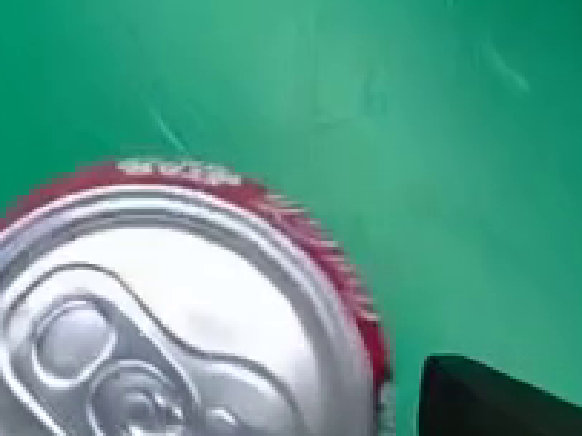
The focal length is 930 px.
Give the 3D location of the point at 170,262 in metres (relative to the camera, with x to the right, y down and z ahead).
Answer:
(-0.012, 0.004, 0.091)

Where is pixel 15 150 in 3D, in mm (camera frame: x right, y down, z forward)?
(-75, -19, 247)

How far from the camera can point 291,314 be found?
0.093 meters

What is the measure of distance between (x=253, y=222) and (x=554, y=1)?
18.8cm

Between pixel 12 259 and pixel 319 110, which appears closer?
pixel 12 259

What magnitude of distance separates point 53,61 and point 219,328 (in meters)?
0.178

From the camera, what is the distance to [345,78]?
254 millimetres

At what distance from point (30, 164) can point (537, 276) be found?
133 mm

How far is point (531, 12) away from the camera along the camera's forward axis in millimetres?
259

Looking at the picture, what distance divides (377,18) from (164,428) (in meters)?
0.185

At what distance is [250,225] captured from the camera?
0.094m

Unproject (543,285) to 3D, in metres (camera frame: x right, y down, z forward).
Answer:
(0.060, 0.017, 0.251)

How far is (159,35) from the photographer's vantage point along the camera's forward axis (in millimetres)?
253

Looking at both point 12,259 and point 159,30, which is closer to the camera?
point 12,259

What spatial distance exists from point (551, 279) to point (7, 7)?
0.160m

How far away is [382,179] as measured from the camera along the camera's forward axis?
0.252 m

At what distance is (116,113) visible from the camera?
0.249m

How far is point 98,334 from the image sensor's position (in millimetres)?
89

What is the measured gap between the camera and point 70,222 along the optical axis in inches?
3.55
